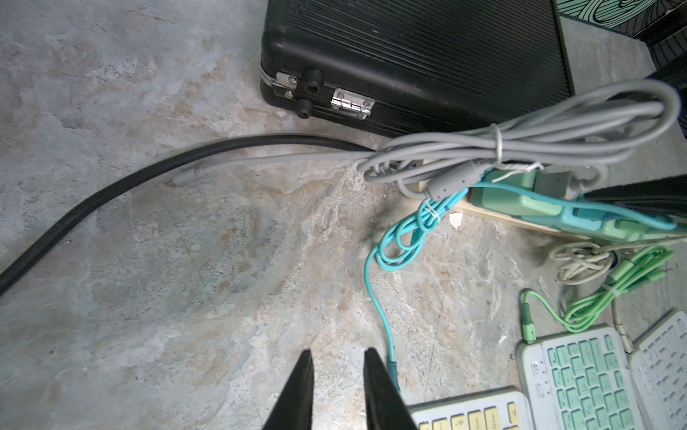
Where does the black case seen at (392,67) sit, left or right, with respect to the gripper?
right
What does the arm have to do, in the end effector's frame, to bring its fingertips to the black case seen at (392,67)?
38 mm right; 101 mm up; 137 mm forward
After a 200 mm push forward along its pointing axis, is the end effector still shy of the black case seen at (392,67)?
no
